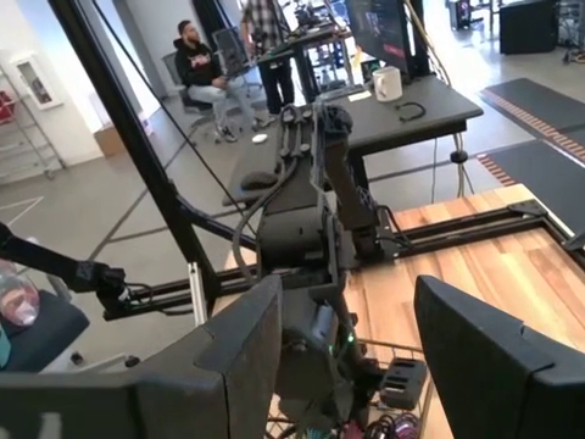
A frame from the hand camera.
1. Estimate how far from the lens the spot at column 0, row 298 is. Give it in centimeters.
160.0
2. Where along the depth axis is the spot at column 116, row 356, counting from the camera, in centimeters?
203.5
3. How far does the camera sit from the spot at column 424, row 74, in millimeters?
1466
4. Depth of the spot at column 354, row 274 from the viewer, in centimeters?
84.4
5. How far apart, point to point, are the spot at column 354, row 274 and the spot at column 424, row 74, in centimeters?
97.5
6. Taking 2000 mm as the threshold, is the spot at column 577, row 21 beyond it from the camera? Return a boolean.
true
